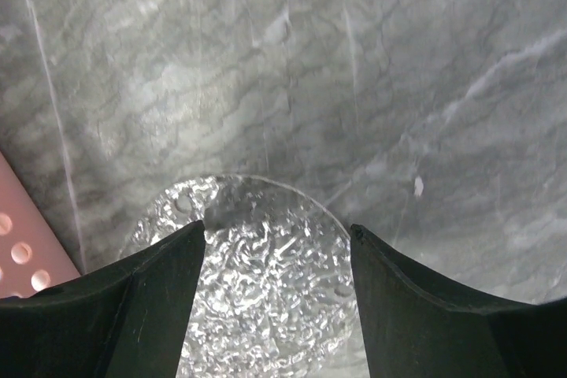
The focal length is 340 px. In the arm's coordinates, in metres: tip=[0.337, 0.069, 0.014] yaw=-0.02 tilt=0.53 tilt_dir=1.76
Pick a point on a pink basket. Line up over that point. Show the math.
Pink basket: pixel (9, 260)
Where the gripper would land: (276, 224)
Gap right in the picture ≈ -0.106 m
Gap up in the picture ≈ -0.006 m
Picture right, in the arm's axes = (cos(yaw), sin(yaw)) = (cos(-0.02), sin(-0.02)) = (1.000, -0.020)
Picture up, in the arm's axes = (-sin(yaw), cos(yaw)) = (0.020, 1.000)
Move = gap right × picture right + gap up × picture up = -0.106 × (1.000, -0.020) + (-0.006) × (0.020, 1.000) = (-0.106, -0.004) m
New position = tip + move = (0.337, 0.069) + (-0.106, -0.004) = (0.231, 0.065) m
Distance to move = √((-0.106)² + (-0.004)²) = 0.106 m
Already lined up (within 0.02 m)? 0.106 ≥ 0.02, so no
